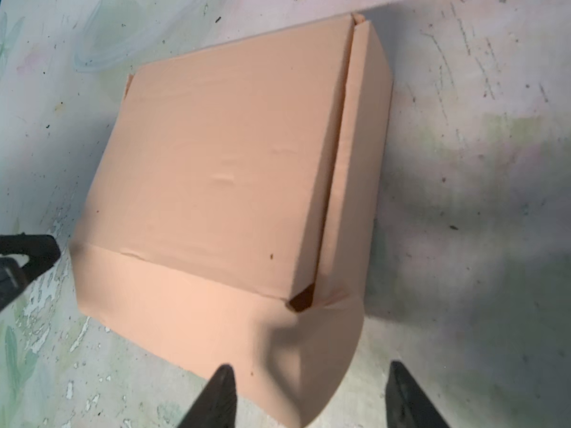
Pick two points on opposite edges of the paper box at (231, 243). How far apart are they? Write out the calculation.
Real size ≈ 14.1 cm
Edges: (185, 368), (313, 23)
Size in the image = √((313 - 185)² + (368 - 23)²) = 368 px
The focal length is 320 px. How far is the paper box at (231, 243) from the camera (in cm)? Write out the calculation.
Distance = focal length × real size / size in the image = 320 × 14.1 / 368 = 12.3 cm
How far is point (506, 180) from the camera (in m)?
0.124
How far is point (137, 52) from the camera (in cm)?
27.8
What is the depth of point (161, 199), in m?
0.144
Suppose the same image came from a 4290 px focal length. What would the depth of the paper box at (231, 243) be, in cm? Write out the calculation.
Distance = focal length × real size / size in the image = 4290 × 14.1 / 368 = 164.4 cm
